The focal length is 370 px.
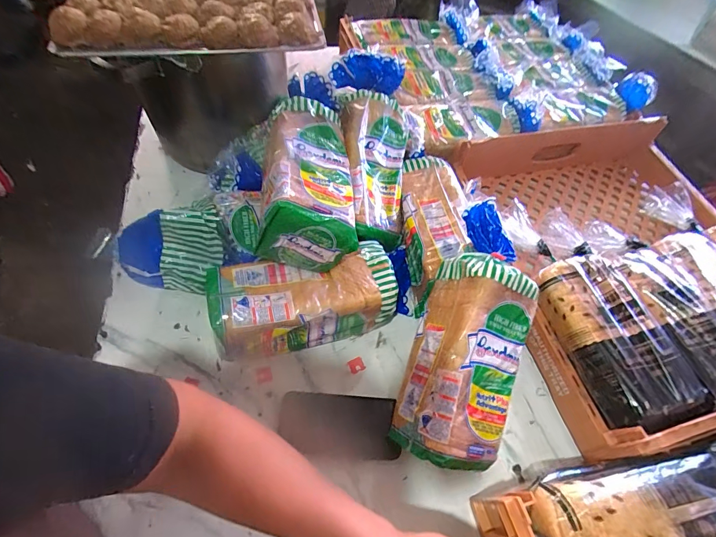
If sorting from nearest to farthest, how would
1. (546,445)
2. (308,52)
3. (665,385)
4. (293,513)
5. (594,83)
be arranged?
(293,513), (665,385), (546,445), (308,52), (594,83)

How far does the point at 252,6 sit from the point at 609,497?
0.767m

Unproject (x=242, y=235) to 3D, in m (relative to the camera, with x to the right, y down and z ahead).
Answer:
(-0.172, -0.049, 0.549)

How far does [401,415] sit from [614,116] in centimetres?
79.1

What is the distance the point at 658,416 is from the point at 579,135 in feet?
1.943

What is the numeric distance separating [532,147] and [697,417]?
553 mm

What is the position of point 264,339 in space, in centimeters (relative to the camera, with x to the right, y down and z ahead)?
(-12.9, 9.9, 51.2)

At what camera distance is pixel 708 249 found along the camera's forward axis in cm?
62.0

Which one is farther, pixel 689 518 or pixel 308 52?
pixel 308 52

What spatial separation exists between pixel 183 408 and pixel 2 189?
1770 mm

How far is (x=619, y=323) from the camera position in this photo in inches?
20.27

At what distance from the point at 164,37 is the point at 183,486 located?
52.4cm

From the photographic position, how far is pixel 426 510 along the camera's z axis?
47.4cm

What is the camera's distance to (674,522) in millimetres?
372

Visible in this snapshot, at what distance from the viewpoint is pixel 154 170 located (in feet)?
2.771

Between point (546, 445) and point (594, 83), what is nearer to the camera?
point (546, 445)

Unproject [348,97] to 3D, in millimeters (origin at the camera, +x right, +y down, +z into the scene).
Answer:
(-17, -297, 642)

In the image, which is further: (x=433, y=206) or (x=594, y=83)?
(x=594, y=83)

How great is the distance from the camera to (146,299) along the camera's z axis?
0.617 m

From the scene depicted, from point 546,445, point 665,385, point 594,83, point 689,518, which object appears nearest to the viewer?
point 689,518

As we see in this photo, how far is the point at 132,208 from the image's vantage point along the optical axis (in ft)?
2.441

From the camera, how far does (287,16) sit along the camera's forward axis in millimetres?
510

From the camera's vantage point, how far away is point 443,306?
0.522 meters
